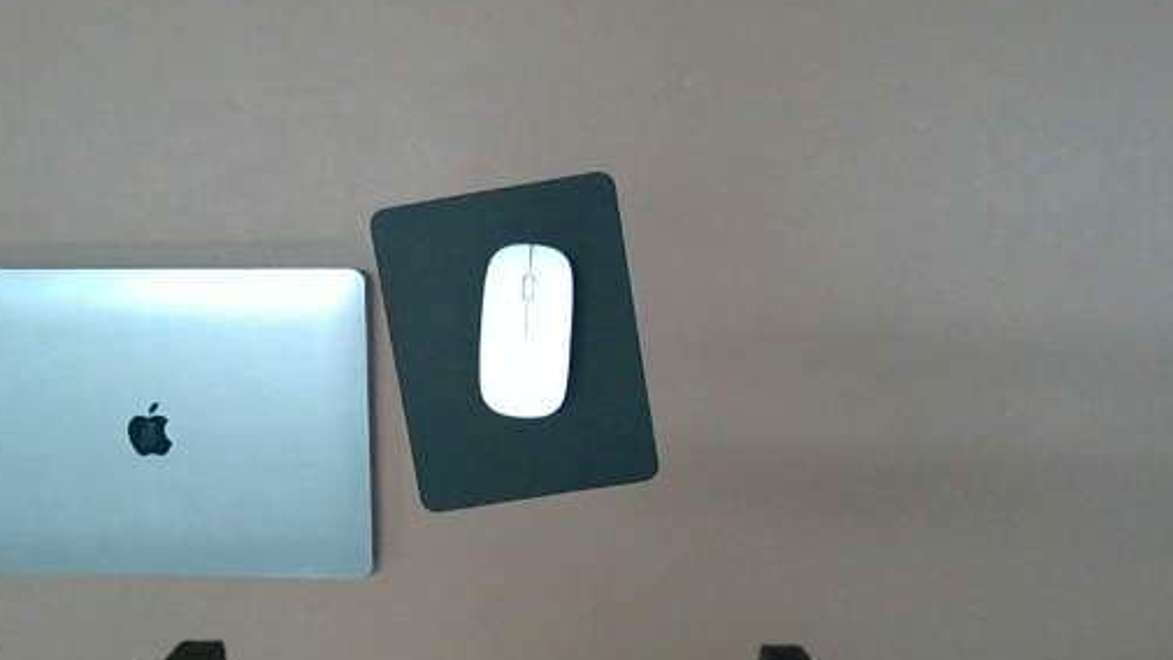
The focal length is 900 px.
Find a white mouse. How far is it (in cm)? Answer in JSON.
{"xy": [528, 277], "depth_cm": 58.2}
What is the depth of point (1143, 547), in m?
0.609
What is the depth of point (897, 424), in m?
0.604
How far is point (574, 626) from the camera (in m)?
0.626
